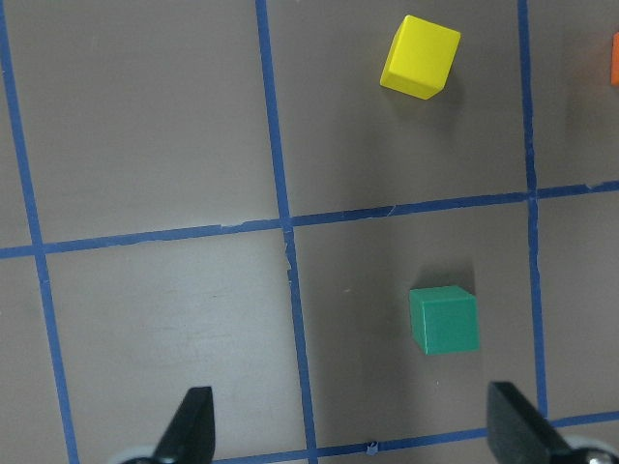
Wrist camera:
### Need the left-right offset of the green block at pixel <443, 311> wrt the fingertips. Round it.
About 0.10m to the right.

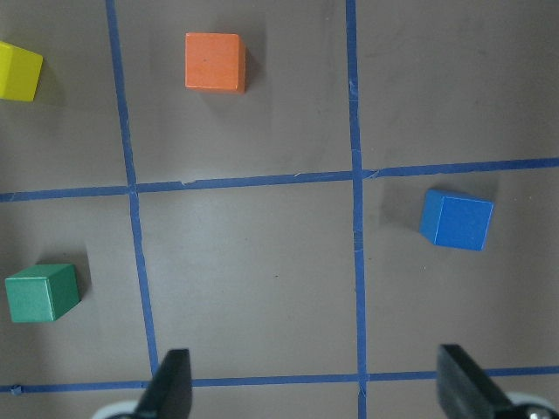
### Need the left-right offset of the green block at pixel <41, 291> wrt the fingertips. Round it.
About 0.26m to the left.

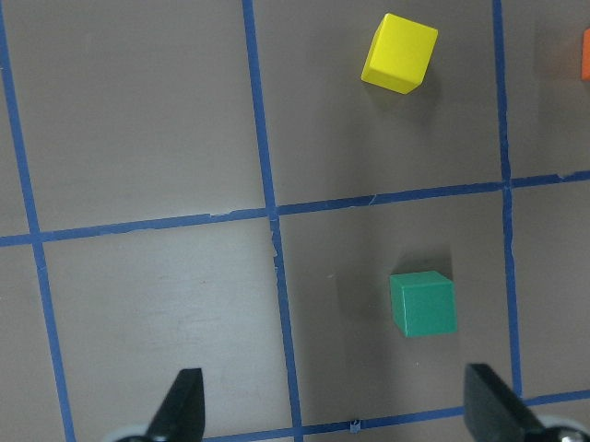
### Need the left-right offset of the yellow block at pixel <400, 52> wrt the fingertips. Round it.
About 0.08m to the right.

